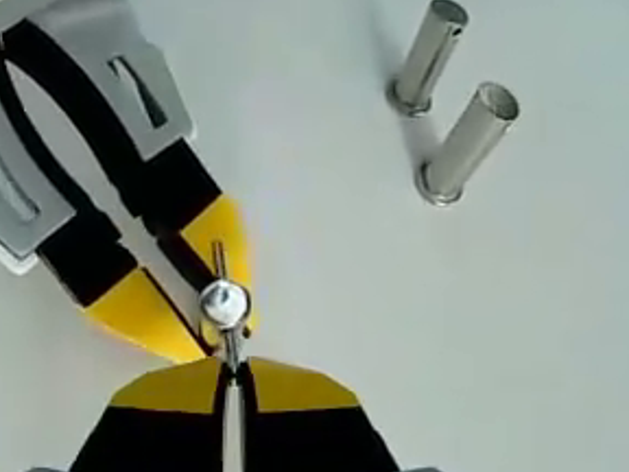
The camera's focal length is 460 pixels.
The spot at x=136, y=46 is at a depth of 129 millimeters.
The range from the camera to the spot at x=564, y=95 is 284 millimeters.
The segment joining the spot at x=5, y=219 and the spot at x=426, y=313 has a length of 165 millimeters.
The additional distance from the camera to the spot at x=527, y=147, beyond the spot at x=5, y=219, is 149 millimeters.
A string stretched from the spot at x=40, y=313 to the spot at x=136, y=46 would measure 112 millimeters.
